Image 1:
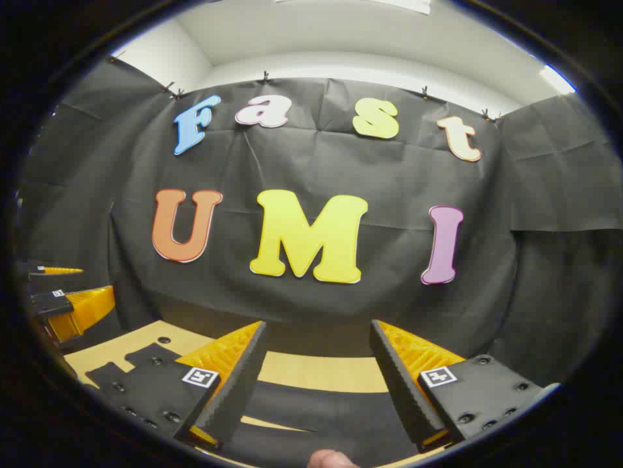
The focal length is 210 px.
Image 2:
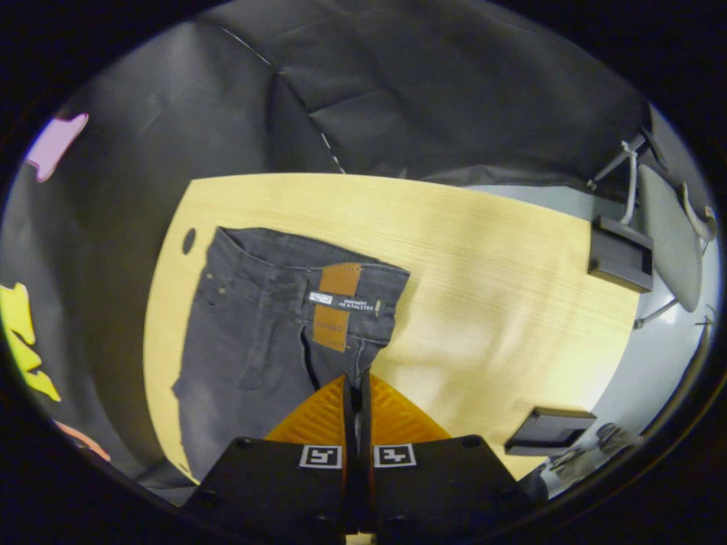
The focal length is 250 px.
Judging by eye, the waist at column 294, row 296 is 231 millimeters from the camera.
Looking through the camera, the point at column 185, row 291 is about 341 millimeters away.
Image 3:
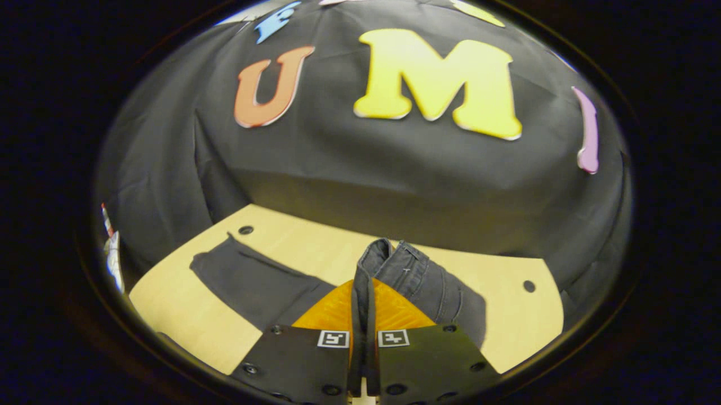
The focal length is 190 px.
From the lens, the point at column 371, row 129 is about 343 millimeters away.
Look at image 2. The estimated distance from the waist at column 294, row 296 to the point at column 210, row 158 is 501 millimeters.
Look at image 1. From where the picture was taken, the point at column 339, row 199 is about 644 millimeters away.
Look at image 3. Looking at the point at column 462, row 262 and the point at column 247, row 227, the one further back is the point at column 247, row 227.
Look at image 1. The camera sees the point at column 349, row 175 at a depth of 658 millimeters.
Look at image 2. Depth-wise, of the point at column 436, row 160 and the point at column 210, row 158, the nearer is the point at column 210, row 158.
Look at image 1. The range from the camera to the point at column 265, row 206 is 640 millimeters.
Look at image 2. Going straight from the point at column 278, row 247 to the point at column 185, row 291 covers 250 millimeters.
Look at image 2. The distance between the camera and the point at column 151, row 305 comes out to 409 millimeters.
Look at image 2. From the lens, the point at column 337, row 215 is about 238 millimeters away.
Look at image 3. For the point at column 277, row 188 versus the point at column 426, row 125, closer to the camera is the point at column 426, row 125.
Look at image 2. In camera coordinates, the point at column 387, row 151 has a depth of 777 millimeters.
